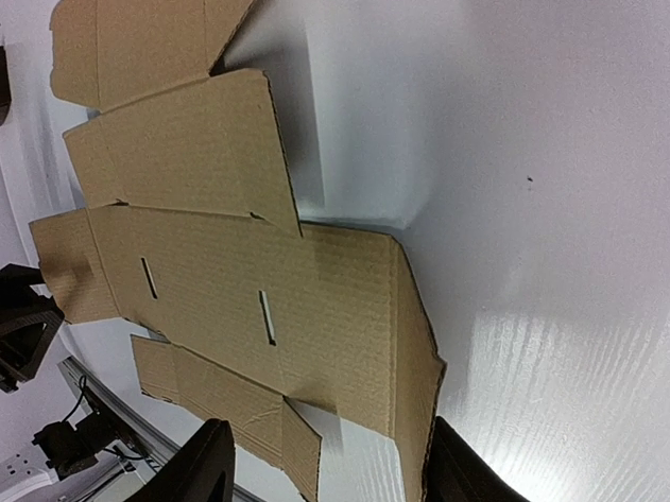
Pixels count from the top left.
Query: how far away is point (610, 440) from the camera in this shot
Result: 10.0 cm
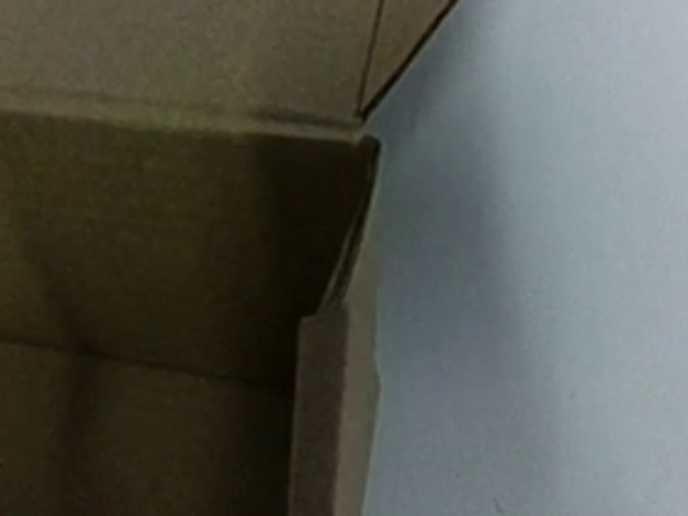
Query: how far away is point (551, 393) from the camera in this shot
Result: 16.0 cm
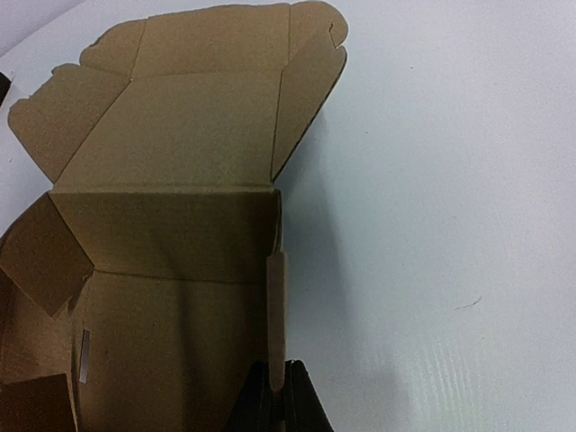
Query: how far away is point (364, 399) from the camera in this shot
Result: 12.5 cm
